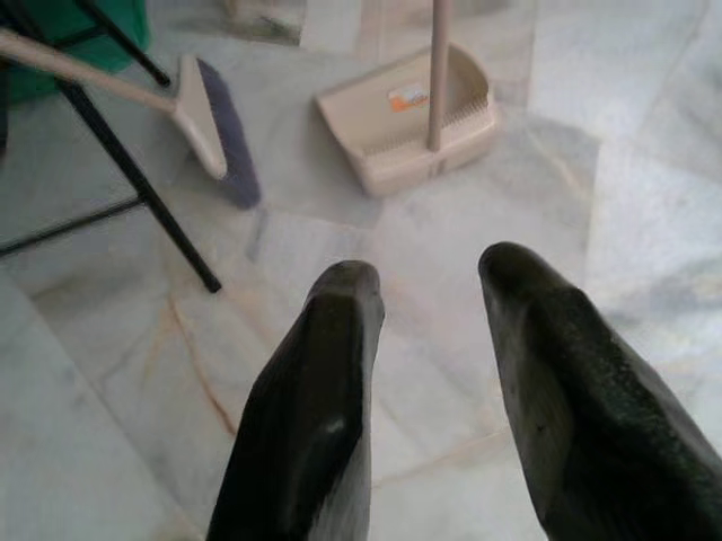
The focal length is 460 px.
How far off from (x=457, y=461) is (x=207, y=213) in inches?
21.29

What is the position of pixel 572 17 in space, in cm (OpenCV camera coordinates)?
(36.5, -43.0, 79.3)

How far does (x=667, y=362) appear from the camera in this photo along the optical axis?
615 mm

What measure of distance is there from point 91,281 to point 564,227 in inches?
30.50

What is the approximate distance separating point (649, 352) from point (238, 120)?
73.7 centimetres

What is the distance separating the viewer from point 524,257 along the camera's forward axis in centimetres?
8.7

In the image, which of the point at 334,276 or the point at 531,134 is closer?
the point at 334,276

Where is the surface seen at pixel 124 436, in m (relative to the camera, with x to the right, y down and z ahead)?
(-0.354, 0.257, 0.670)

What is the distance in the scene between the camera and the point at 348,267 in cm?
8.8

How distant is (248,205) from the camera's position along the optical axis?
2.433 feet

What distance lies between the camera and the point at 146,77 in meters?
0.841

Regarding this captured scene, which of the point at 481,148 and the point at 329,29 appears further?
the point at 329,29

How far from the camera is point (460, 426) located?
61.1 cm

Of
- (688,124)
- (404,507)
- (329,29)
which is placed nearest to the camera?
(404,507)

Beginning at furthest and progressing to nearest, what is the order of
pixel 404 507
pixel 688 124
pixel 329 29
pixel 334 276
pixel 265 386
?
pixel 329 29 → pixel 688 124 → pixel 404 507 → pixel 334 276 → pixel 265 386

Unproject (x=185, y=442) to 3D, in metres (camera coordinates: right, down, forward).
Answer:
(-0.257, 0.259, 0.654)

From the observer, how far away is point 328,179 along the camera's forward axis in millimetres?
750

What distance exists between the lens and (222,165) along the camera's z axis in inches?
26.55

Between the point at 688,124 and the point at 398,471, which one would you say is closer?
the point at 398,471

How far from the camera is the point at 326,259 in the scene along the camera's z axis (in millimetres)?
707

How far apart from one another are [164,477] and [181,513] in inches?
2.16

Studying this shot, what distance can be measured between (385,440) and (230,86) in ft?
2.161

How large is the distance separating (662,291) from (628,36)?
0.446 meters
